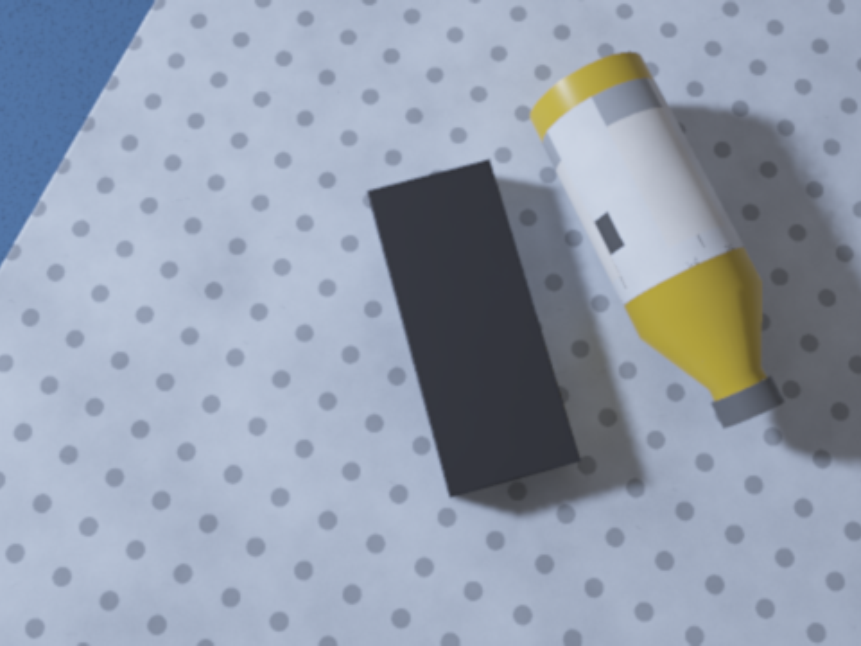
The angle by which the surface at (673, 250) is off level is 17 degrees.
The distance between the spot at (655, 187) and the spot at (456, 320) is 11.0 cm.
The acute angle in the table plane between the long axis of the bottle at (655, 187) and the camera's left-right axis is 66 degrees.
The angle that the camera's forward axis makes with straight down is 11 degrees.
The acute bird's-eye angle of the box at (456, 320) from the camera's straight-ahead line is 14 degrees.
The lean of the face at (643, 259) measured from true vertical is 47 degrees.
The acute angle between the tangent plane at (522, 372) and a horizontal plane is 0 degrees.
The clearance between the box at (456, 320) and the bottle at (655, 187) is 2.7 cm.
